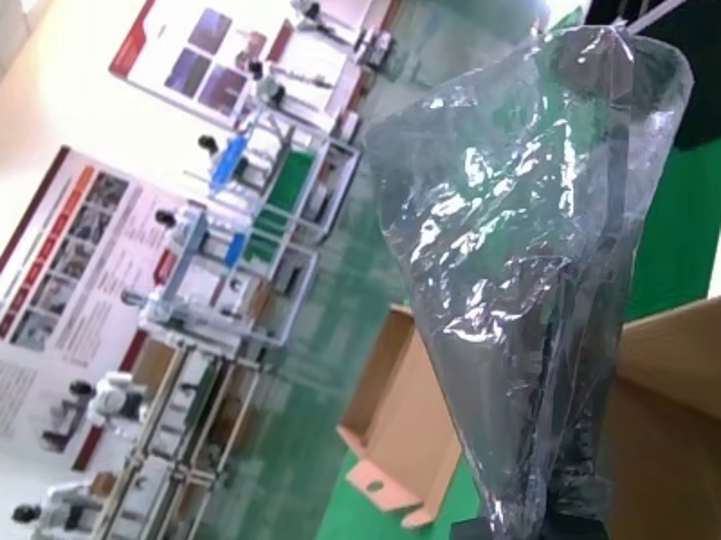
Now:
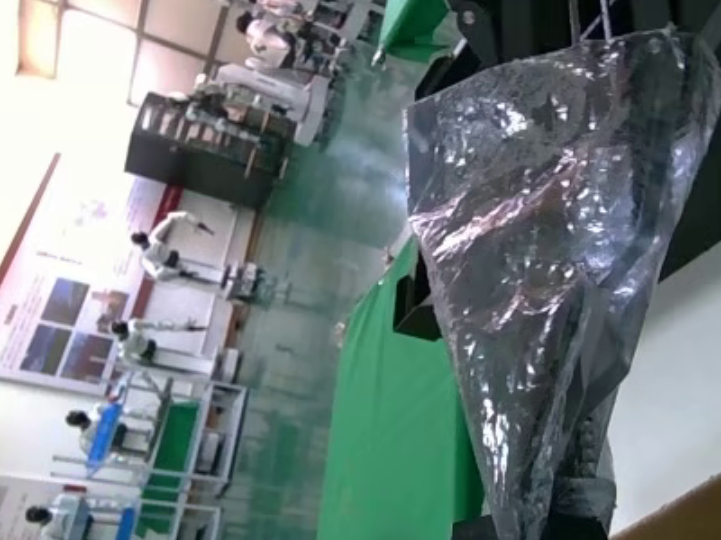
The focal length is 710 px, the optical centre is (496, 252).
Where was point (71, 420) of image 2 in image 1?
[201, 142]
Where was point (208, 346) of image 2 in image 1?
[331, 104]
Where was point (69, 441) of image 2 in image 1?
[198, 161]
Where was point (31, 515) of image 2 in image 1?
[159, 217]
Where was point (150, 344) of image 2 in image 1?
[280, 90]
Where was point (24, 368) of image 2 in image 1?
[167, 85]
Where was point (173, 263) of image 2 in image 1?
[313, 15]
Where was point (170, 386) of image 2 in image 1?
[291, 133]
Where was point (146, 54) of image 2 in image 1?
out of view
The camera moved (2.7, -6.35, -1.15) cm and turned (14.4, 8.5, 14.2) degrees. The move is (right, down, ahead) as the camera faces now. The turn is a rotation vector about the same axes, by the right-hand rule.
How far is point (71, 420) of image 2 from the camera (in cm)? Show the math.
In image 1: (201, 142)
Lens distortion: small
Corrected for the turn = (201, 142) rotated by (-14.4, -8.5, -14.2) degrees = (70, 415)
Disparity in y = 415 - 420 = -5 px, too small to triangulate
Depth by eye ≈ 604.9 cm
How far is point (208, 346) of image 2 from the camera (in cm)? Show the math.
In image 1: (331, 104)
Lens distortion: small
Corrected for the turn = (331, 104) rotated by (-14.4, -8.5, -14.2) degrees = (208, 340)
Disparity in y = 340 - 346 = -6 px, too small to triangulate
Depth by eye ≈ 695.1 cm
